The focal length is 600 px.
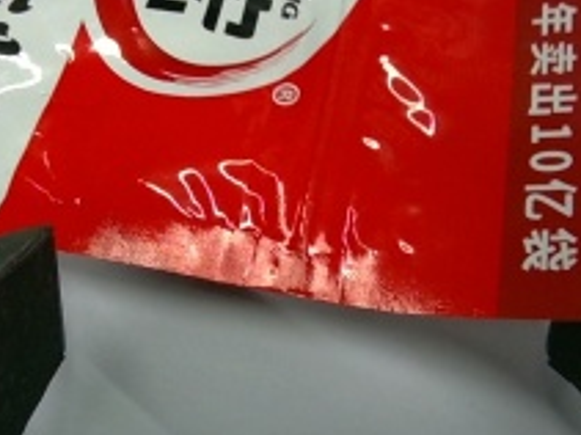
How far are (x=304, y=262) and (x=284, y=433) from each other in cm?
2.8

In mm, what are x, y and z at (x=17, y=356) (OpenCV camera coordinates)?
(-36, 18, 76)

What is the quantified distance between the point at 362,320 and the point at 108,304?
46mm

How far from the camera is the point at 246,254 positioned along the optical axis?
0.103 m

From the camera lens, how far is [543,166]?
9.9cm

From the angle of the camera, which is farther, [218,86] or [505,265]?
[218,86]

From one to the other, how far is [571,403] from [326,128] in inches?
2.46

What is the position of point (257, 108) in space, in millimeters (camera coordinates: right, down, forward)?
(-7, -21, 115)

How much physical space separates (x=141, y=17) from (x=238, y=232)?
0.055 metres

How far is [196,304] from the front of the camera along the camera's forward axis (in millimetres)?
107

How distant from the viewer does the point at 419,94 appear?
0.111 meters

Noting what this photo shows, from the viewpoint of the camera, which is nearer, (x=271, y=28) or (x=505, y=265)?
(x=505, y=265)

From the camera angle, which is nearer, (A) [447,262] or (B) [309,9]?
(A) [447,262]

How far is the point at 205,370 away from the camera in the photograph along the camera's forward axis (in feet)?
0.337

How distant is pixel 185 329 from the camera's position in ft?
0.346

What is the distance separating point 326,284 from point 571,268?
0.036 meters

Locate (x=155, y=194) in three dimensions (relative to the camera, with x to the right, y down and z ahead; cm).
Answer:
(-2.5, -0.4, 10.9)

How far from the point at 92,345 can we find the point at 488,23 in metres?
0.095

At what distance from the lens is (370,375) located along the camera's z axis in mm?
102

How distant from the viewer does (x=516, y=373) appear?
103 millimetres

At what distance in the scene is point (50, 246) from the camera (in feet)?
0.282
